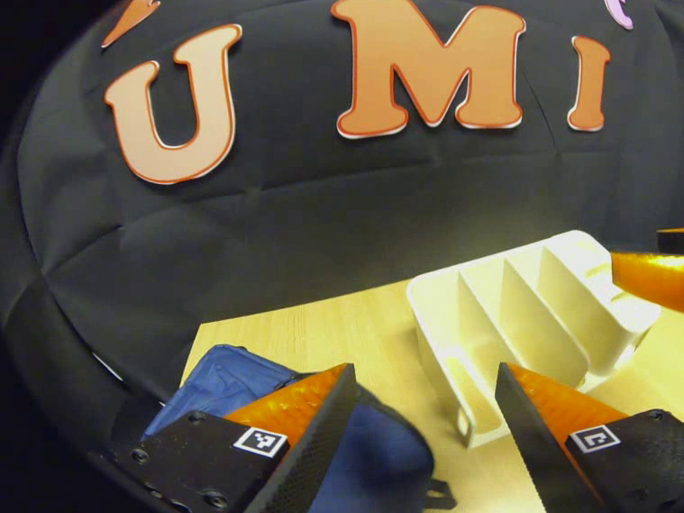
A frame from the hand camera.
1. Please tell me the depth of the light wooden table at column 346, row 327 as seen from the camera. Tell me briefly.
From the lens, the light wooden table at column 346, row 327 is about 58.9 cm away.
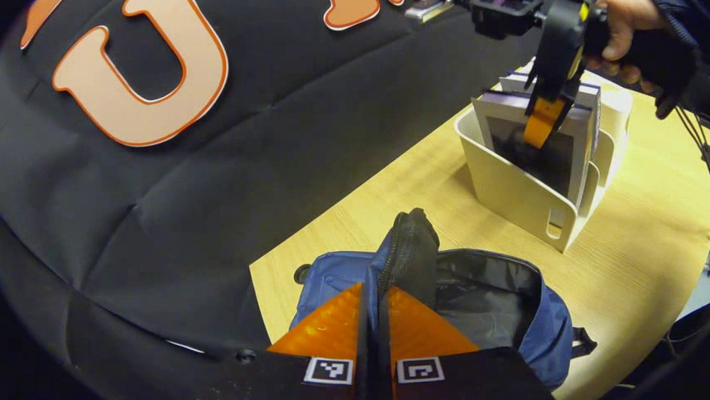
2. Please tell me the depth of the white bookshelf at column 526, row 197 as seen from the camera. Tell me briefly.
From the lens, the white bookshelf at column 526, row 197 is about 32.9 cm away.
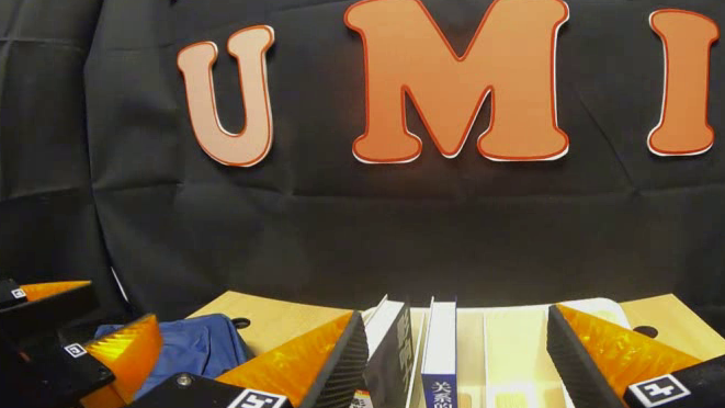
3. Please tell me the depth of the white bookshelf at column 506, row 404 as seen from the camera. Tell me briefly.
From the lens, the white bookshelf at column 506, row 404 is about 42.4 cm away.
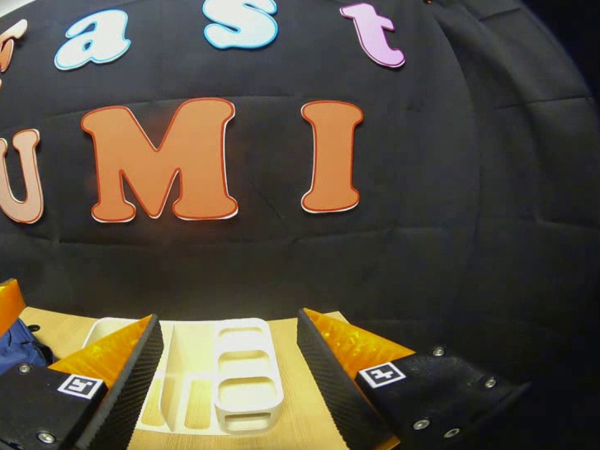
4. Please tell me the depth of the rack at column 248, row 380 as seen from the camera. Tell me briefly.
From the lens, the rack at column 248, row 380 is about 37.6 cm away.
